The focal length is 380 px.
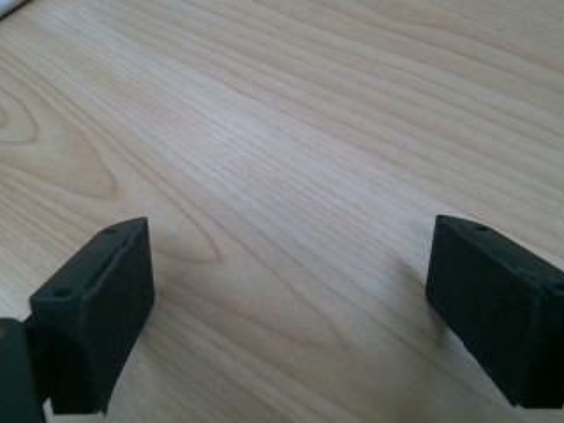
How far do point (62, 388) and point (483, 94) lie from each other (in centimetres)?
15.4

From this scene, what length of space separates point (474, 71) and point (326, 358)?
11.9cm

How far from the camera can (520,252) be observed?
0.243ft

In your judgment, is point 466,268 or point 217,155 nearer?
point 466,268

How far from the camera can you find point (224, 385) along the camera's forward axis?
0.310ft

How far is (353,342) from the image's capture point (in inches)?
3.98

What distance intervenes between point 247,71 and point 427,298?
9.9cm

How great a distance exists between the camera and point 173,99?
0.13 meters

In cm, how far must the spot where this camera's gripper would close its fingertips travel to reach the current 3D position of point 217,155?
3.7

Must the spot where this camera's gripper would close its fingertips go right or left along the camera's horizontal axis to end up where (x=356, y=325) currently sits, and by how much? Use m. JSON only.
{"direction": "right", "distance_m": 0.018}

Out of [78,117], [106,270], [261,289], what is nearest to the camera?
[106,270]

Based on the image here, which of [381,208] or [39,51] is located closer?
[381,208]

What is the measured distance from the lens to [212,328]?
0.10m

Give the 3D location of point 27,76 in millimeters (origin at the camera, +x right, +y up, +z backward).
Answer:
(-94, 50, -135)

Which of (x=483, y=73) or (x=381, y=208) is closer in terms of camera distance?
(x=381, y=208)

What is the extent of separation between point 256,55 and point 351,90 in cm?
3.9

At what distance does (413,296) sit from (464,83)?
0.09 meters

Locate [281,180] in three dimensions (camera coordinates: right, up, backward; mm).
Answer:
(-1, 10, -121)

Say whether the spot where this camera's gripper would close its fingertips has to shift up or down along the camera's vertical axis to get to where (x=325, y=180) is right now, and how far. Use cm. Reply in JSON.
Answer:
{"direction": "up", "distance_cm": 1.8}

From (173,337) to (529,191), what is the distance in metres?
0.12

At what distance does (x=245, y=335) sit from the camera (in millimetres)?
100

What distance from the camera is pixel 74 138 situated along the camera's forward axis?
0.12 m

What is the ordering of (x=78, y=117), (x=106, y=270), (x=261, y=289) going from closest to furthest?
(x=106, y=270), (x=261, y=289), (x=78, y=117)

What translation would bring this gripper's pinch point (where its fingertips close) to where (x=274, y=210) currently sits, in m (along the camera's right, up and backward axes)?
(-0.004, 0.009, -0.004)

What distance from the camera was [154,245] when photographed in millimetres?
110

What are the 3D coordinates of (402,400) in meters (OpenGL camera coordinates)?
(0.030, -0.047, -0.096)

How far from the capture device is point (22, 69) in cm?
13.6
